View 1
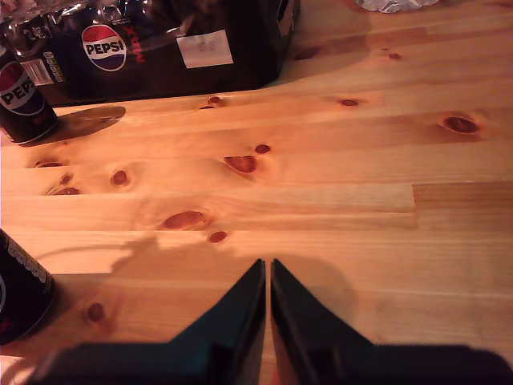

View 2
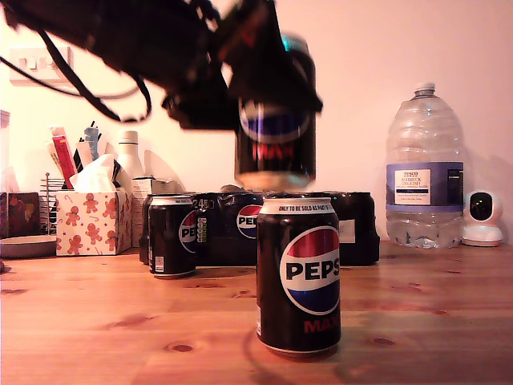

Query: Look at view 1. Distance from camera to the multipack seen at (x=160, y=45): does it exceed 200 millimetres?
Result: Yep
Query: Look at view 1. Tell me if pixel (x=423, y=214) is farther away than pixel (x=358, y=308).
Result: Yep
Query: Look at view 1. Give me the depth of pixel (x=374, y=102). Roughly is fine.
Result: Roughly 367 millimetres
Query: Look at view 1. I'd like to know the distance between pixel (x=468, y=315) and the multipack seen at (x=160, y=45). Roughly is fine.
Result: Roughly 403 millimetres
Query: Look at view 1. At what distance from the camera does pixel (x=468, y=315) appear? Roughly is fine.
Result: Roughly 205 millimetres
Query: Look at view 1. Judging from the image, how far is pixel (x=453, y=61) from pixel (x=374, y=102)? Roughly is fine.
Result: Roughly 104 millimetres
